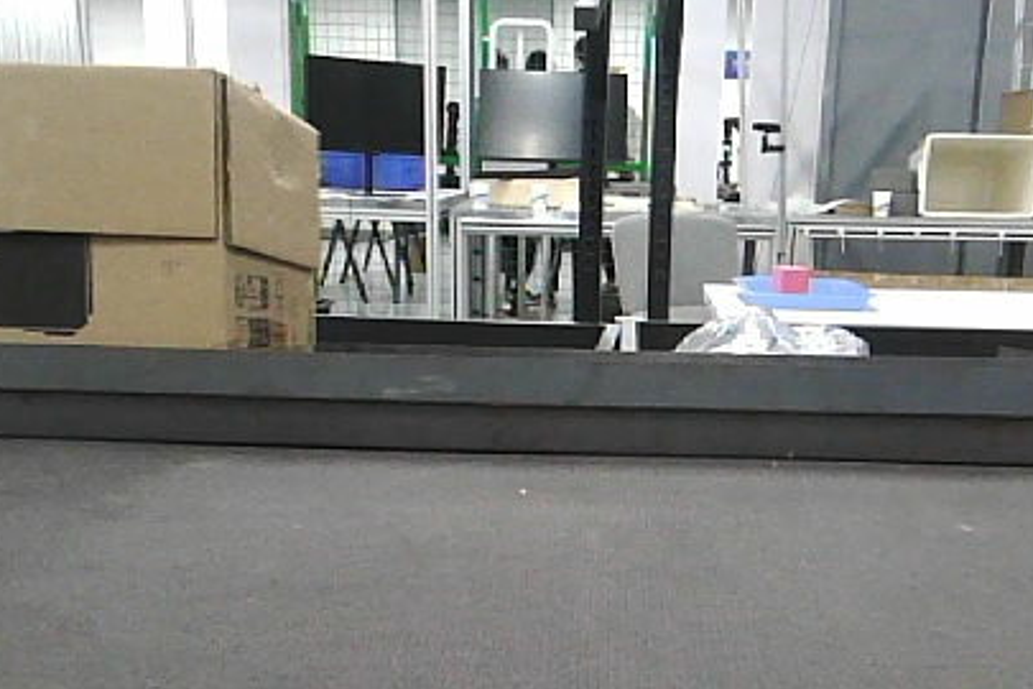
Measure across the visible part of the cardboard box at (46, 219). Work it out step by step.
Real size ≈ 20.9 cm
Edges: (44, 343), (50, 67)
Apparent size = √((50 - 44)² + (343 - 67)²) = 276 px
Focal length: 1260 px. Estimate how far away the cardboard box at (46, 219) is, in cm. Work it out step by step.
Depth = focal length · real size / apparent size = 1260 · 20.9 / 276 = 95.4 cm
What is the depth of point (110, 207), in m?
0.98
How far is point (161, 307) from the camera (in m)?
1.00
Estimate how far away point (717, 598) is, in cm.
69.0
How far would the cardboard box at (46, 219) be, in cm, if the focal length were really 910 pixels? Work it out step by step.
Depth = focal length · real size / apparent size = 910 · 20.9 / 276 = 68.9 cm
